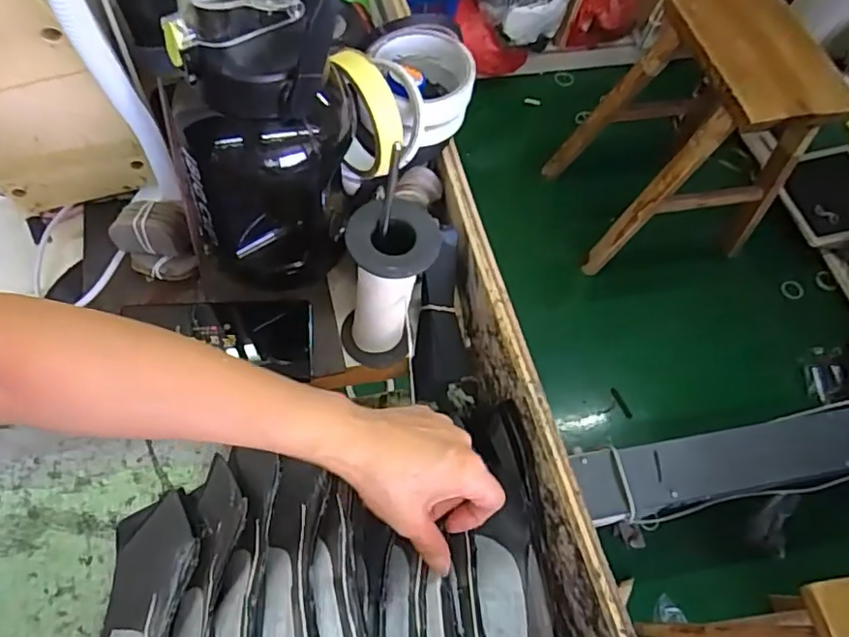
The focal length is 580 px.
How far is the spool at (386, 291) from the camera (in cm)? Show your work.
Opposite edges: (406, 199), (351, 358)
True size ≈ 12.4 cm
Size in pixels = sqrt((406 - 351)^2 + (358 - 199)^2) = 168 px
Depth = focal length * true size / size in pixels = 580 * 12.4 / 168 = 42.8 cm
